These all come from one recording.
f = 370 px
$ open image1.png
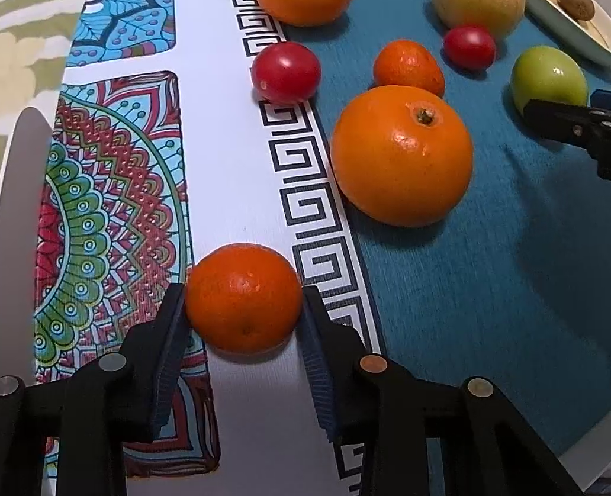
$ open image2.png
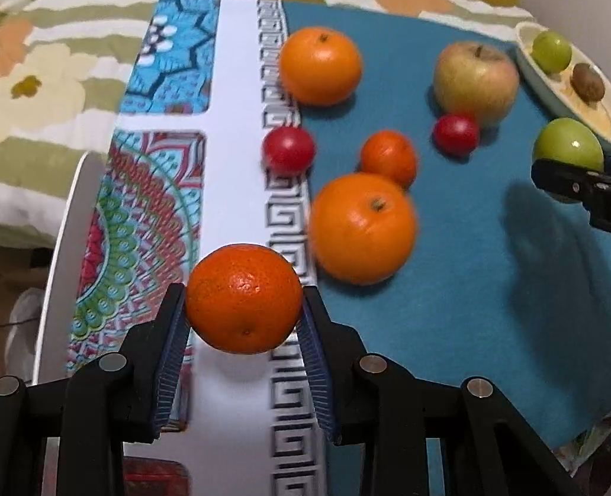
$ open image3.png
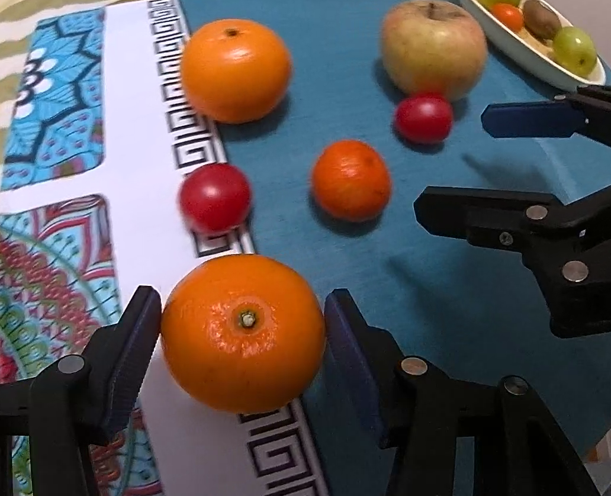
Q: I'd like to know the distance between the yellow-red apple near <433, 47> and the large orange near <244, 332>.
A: Around 17.6 centimetres, point to point.
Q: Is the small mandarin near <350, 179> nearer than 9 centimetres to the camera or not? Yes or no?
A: no
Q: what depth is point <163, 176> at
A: 17.1 centimetres from the camera.
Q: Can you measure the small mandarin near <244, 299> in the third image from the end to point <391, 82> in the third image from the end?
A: Just about 12.0 centimetres.
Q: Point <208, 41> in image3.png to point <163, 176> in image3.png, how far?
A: My estimate is 7.3 centimetres.
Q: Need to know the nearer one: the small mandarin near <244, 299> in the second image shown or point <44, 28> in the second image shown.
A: The small mandarin near <244, 299> in the second image shown is closer.
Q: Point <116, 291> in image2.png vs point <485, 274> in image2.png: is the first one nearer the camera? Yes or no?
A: yes
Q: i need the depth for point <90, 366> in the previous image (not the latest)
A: 7.1 centimetres from the camera.
